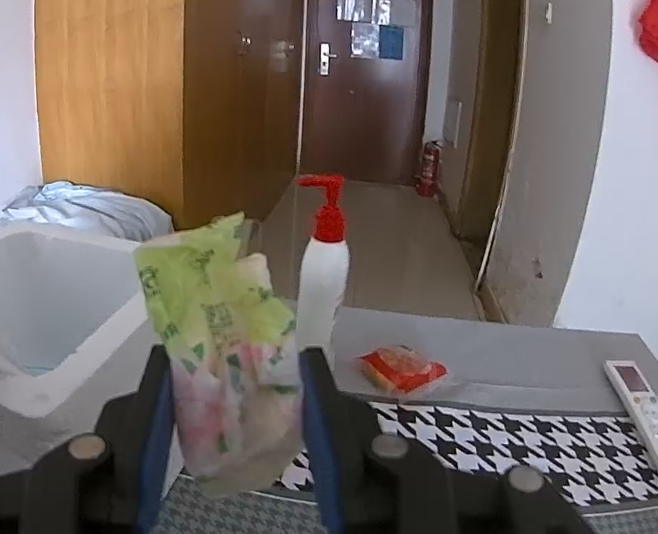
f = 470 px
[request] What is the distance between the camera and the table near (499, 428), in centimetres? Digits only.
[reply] 40
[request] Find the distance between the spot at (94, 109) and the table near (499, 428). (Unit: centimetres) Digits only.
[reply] 149
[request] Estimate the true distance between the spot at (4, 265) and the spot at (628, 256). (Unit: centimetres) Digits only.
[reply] 156
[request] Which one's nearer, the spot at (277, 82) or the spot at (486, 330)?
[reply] spot at (486, 330)
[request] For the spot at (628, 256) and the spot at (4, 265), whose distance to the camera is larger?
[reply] spot at (628, 256)
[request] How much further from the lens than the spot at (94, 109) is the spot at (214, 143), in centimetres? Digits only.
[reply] 35
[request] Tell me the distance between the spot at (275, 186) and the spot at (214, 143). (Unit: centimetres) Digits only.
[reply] 135
